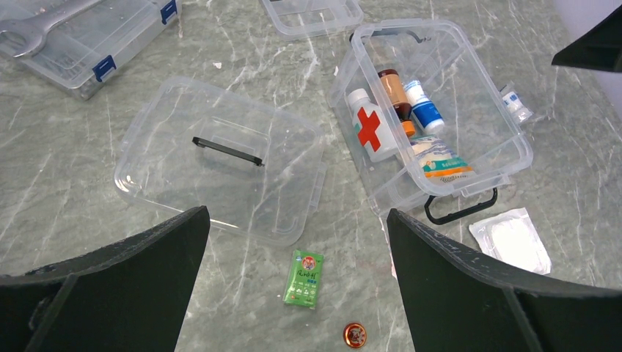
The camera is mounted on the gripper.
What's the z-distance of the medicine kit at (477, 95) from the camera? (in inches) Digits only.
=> 15.9
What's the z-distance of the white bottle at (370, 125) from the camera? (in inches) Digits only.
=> 15.2
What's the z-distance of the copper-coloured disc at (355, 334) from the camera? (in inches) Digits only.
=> 13.9
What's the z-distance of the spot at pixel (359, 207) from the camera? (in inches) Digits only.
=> 16.4
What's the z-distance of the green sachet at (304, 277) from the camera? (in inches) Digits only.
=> 13.7
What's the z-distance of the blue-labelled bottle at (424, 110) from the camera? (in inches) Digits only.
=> 18.2
